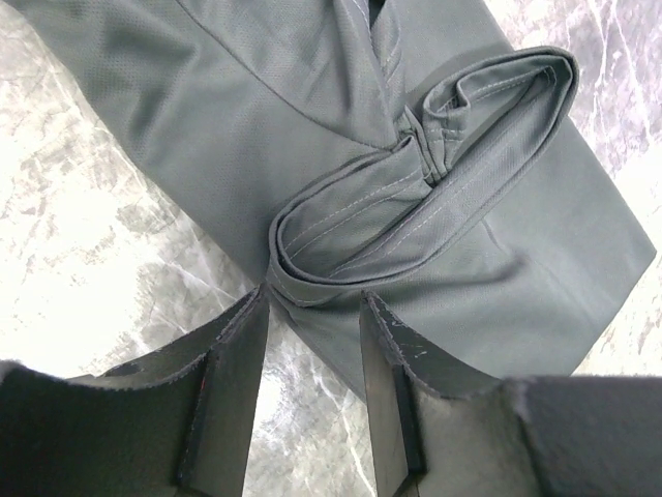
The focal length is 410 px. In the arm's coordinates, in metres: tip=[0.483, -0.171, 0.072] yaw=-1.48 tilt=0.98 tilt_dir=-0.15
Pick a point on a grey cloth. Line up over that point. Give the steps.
Grey cloth: pixel (357, 145)
Going straight down, the gripper lands at: (289, 294)
Gap right in the picture ~ 0.031 m
Gap up in the picture ~ 0.072 m
Picture right, in the arm's axes = (cos(yaw), sin(yaw)) = (cos(-1.48), sin(-1.48)) = (0.091, -0.996)
Picture up, in the arm's axes = (-sin(yaw), cos(yaw)) = (0.996, 0.091)
Move = gap right * picture right + gap up * picture up = 0.031 * (0.091, -0.996) + 0.072 * (0.996, 0.091) = (0.075, -0.024) m
Goal = tip + move = (0.483, -0.171) + (0.075, -0.024) = (0.558, -0.195) m
Length of the move = sqrt(0.075**2 + (-0.024)**2) = 0.079 m
Lined up to begin with (within 0.02 m)? 0.079 >= 0.02, so no
